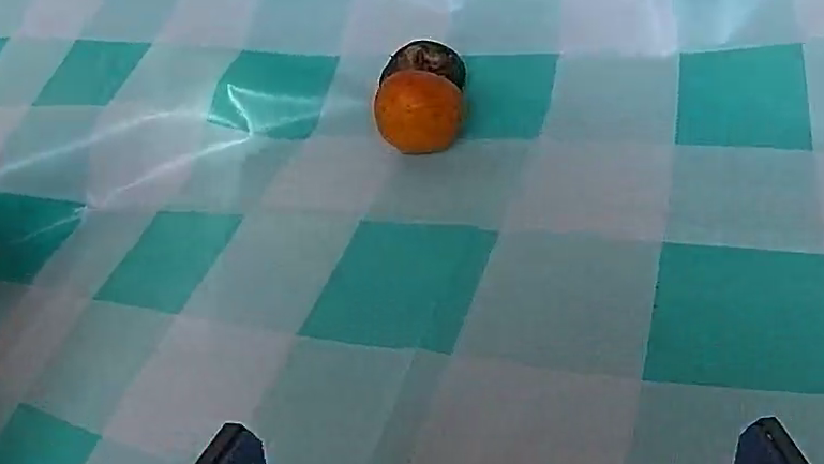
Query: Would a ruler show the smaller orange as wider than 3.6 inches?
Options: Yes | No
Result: No
